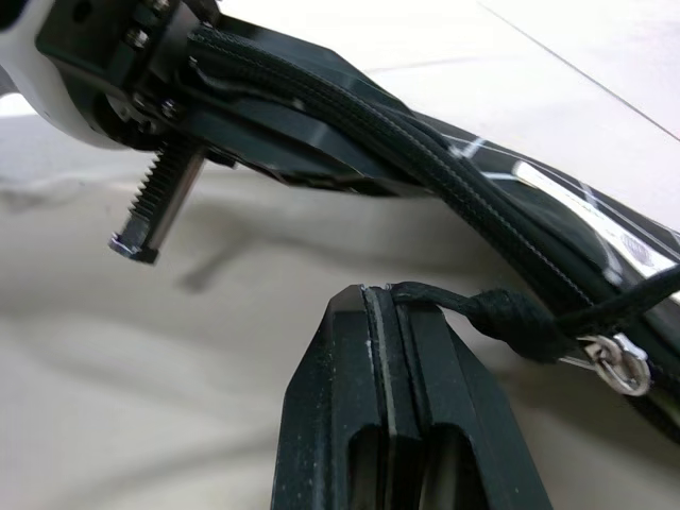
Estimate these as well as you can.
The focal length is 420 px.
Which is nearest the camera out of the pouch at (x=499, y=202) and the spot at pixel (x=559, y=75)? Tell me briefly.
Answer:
It's the pouch at (x=499, y=202).
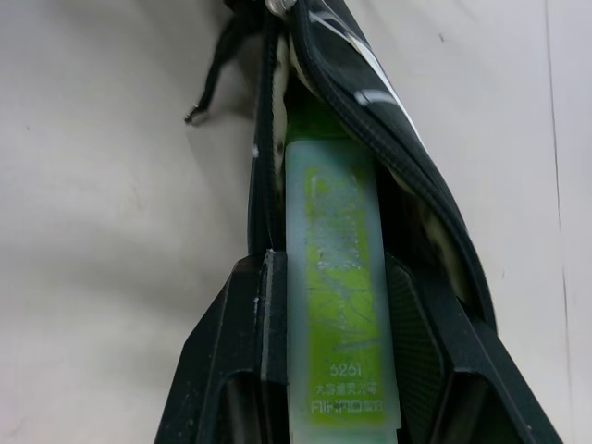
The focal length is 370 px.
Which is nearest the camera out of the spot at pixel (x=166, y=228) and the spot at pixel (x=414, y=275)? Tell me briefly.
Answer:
It's the spot at pixel (x=414, y=275).
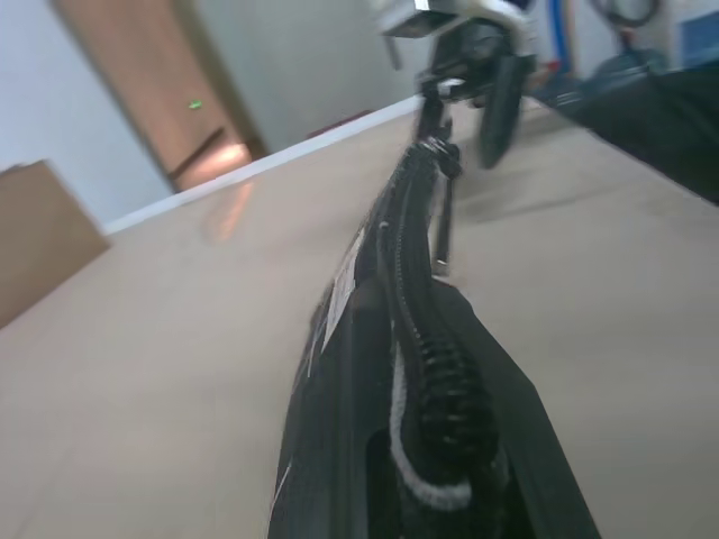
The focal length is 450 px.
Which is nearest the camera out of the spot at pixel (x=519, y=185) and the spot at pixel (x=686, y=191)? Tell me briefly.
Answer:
It's the spot at pixel (x=686, y=191).
